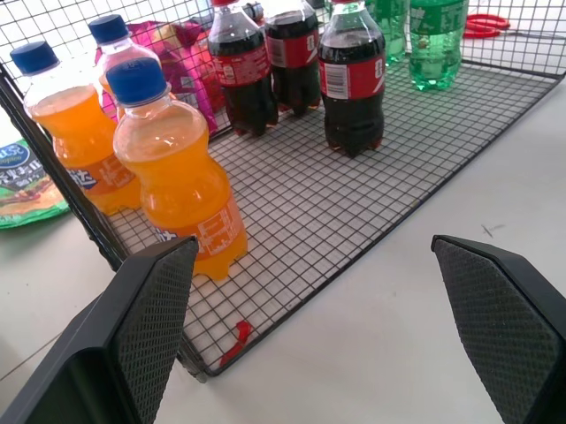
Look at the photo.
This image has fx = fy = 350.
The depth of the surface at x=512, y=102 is 37.6 centimetres.
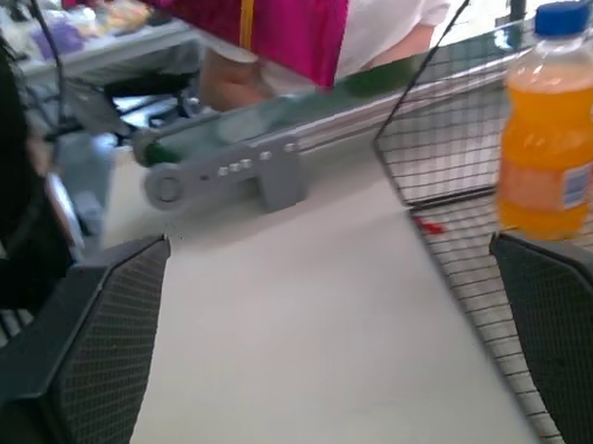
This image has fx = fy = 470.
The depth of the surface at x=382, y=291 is 33.4 centimetres.
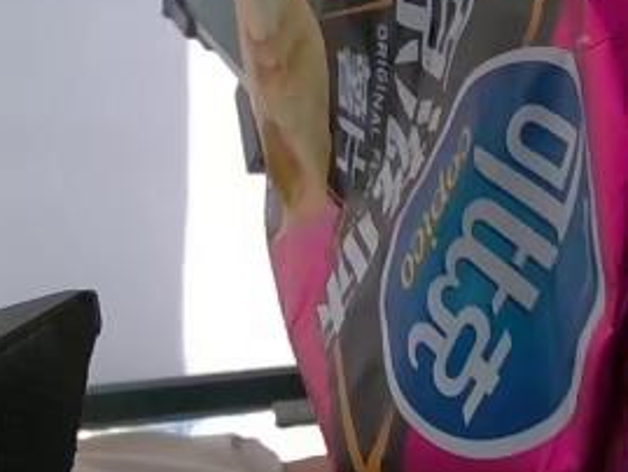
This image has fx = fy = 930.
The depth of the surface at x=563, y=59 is 7.8 centimetres.
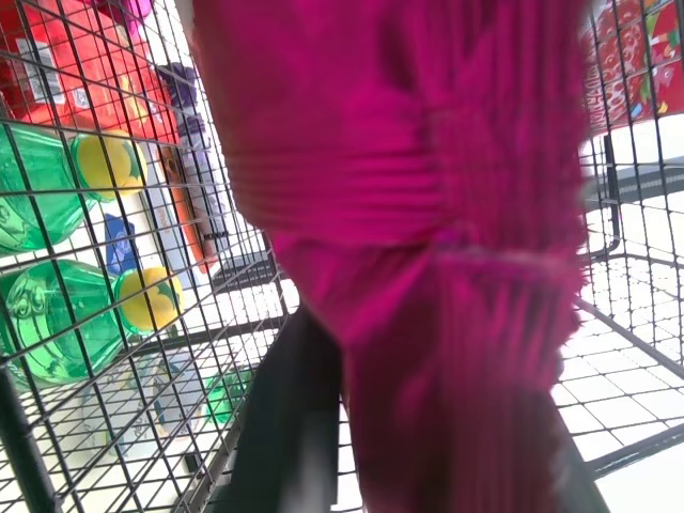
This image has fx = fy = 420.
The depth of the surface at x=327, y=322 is 7.1 centimetres.
